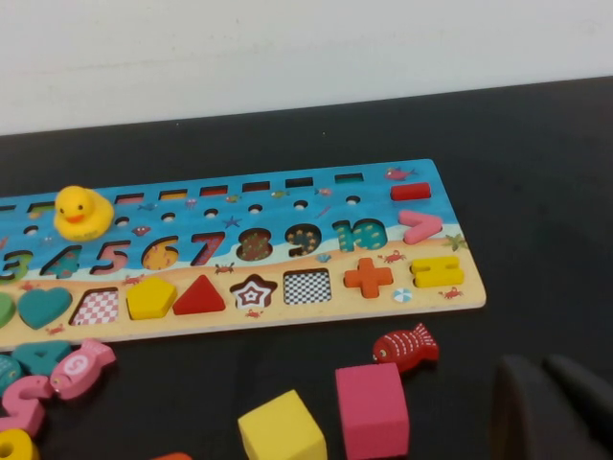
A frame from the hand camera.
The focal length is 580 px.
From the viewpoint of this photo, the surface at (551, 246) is 19.0 in away.
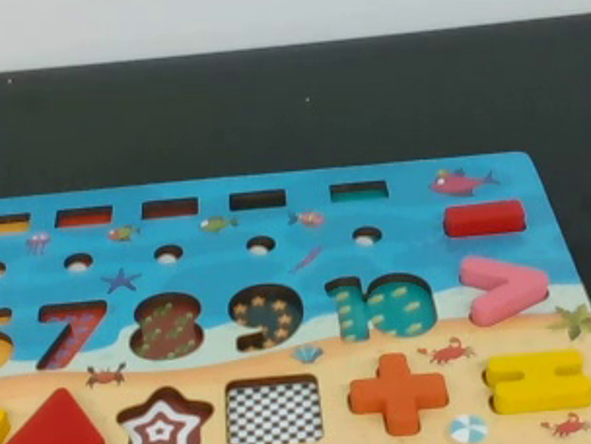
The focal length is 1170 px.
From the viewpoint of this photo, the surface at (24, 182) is 22.9 in away.
